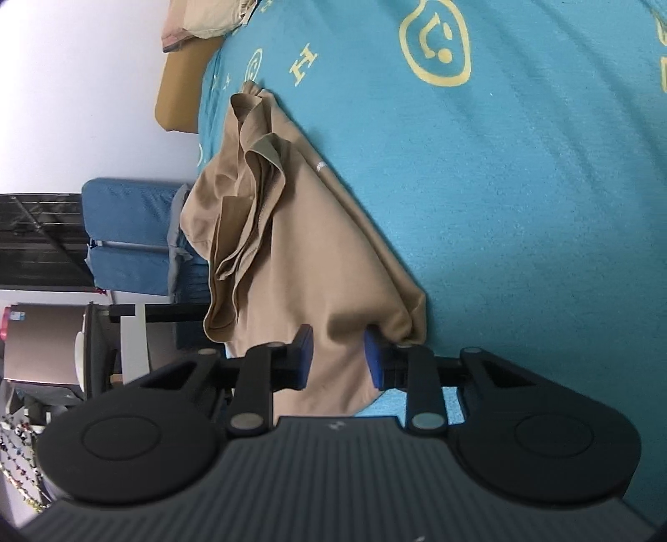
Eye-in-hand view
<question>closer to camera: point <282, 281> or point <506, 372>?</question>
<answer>Looks like point <506, 372>.</answer>
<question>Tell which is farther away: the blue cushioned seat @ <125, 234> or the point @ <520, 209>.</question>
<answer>The blue cushioned seat is farther.</answer>
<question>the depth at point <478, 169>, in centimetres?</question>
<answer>13.2 centimetres from the camera.</answer>
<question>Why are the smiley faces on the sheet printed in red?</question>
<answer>They're actually yellow, not red.</answer>
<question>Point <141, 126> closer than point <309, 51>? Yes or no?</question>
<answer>no</answer>
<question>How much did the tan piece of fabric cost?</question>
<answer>Can't tell from a photo.</answer>
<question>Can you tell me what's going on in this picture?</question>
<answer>A black two-fingered gripper is positioned over a crumpled tan cloth lying on a blue printed bed sheet, with a blue cushioned chair and other household items off to the left.</answer>
